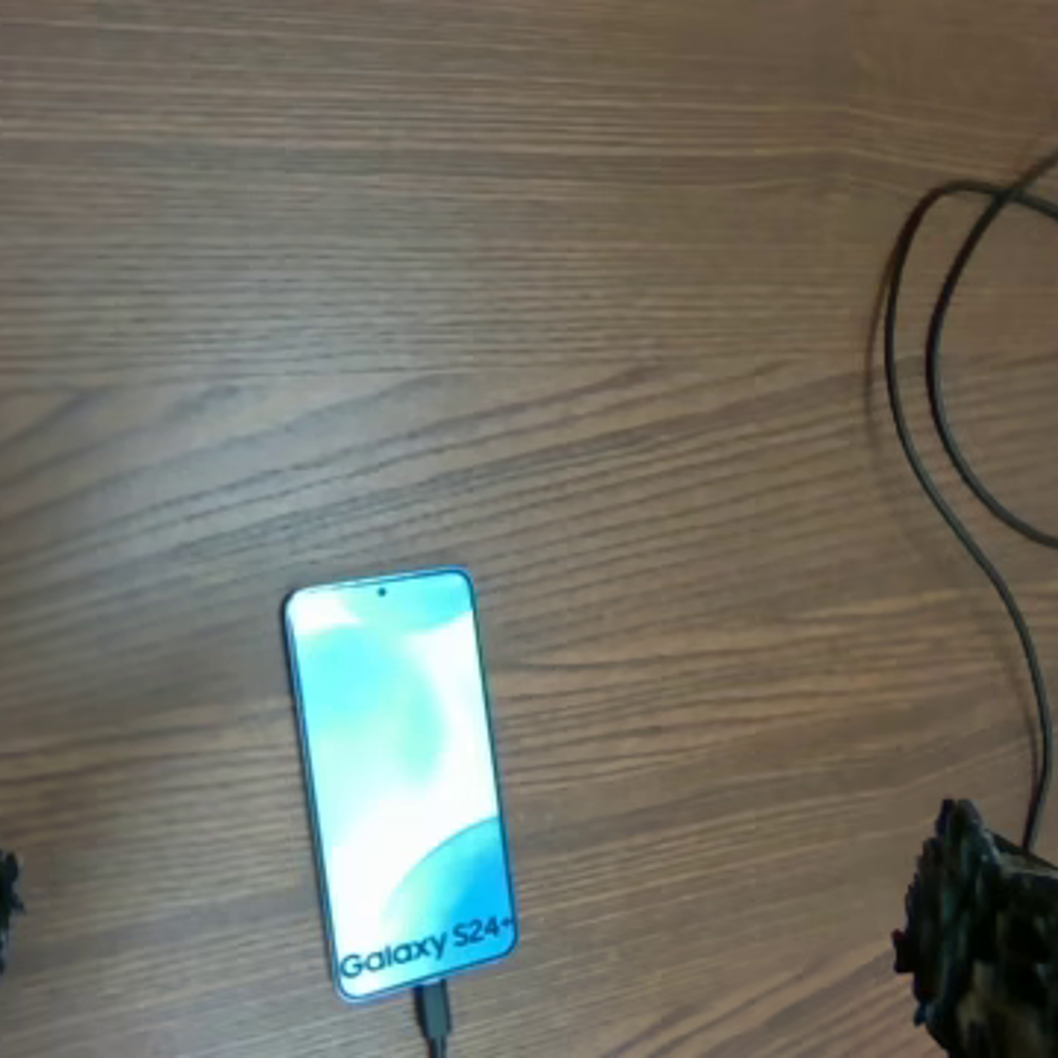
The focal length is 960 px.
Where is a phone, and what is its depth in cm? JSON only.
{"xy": [386, 633], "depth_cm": 36.9}
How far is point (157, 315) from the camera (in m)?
0.35
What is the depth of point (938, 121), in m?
0.49
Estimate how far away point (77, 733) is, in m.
0.34
